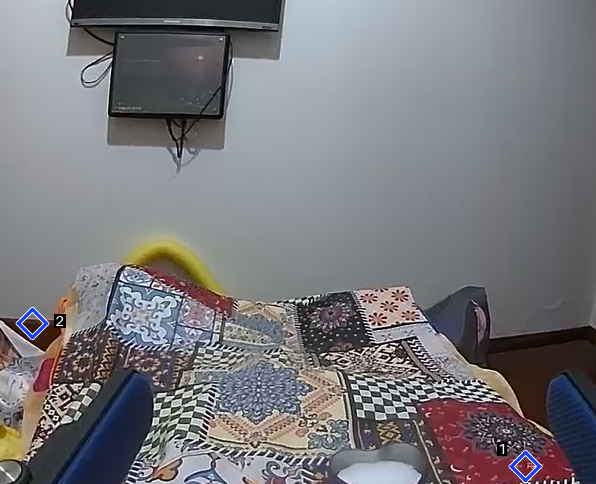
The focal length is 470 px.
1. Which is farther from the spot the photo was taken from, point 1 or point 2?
point 2
